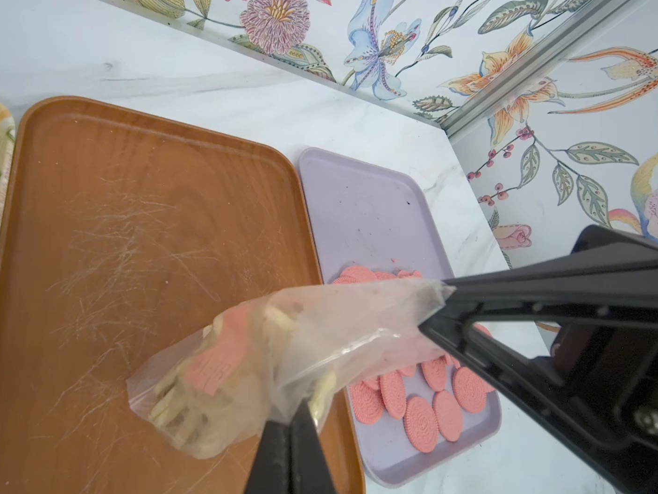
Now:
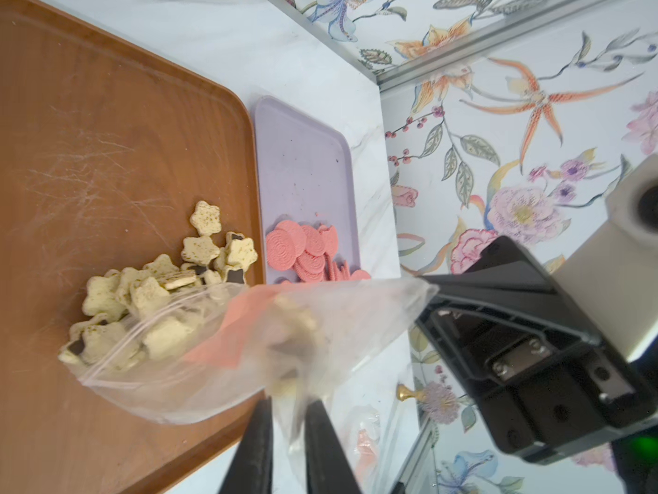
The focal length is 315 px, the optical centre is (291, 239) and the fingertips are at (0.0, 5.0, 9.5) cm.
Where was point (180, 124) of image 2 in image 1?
[222, 182]
